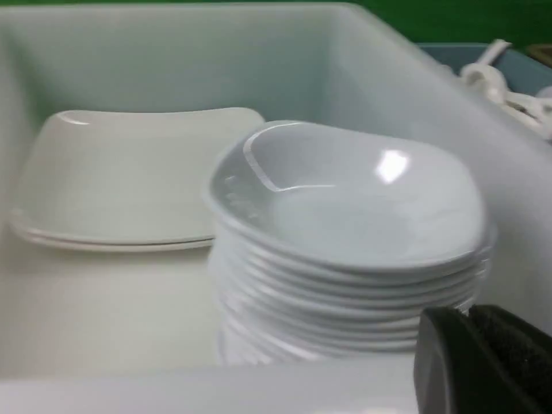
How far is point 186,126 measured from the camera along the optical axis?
1.902 feet

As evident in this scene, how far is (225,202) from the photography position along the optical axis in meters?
0.23

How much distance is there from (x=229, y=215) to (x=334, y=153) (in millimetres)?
98

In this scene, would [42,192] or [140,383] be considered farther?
[42,192]

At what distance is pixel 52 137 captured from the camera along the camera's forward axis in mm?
539

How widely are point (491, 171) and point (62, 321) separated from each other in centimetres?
29.9

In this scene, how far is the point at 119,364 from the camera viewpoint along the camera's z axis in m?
0.33

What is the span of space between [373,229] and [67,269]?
0.26m

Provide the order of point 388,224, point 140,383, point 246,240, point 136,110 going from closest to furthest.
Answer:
1. point 140,383
2. point 246,240
3. point 388,224
4. point 136,110

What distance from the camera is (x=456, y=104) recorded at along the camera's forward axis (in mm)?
359

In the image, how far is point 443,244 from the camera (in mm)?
223

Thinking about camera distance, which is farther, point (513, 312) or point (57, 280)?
point (57, 280)

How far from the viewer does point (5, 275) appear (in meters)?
0.40

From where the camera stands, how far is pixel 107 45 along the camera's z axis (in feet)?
1.79

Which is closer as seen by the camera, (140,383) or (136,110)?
(140,383)

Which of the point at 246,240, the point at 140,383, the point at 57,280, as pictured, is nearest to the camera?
the point at 140,383

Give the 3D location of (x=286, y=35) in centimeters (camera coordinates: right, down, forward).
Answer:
(1.1, -18.5, 56.5)

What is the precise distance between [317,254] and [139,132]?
41.6 centimetres

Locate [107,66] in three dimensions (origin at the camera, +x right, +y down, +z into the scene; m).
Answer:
(-0.181, -0.150, 0.556)

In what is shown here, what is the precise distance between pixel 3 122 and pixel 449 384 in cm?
50.2

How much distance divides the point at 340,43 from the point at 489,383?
517 mm

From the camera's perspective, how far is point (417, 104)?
0.41 metres

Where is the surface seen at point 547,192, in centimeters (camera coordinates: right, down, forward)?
(14.1, -0.8, 27.7)
